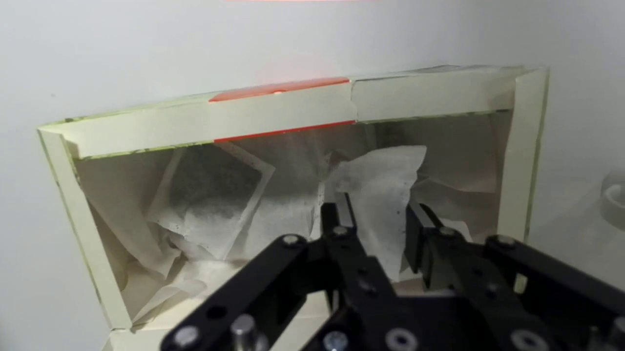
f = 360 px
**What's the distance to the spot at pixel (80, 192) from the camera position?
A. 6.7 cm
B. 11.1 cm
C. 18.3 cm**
C. 18.3 cm

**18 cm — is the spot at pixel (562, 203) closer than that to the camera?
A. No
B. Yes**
A. No

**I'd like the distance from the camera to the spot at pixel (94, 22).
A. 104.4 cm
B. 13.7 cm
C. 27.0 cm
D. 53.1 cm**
C. 27.0 cm

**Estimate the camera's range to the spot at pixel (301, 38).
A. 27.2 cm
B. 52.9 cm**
A. 27.2 cm

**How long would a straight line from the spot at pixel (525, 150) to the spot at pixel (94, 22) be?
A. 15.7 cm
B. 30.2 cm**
B. 30.2 cm

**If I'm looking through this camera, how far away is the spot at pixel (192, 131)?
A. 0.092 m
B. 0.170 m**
B. 0.170 m

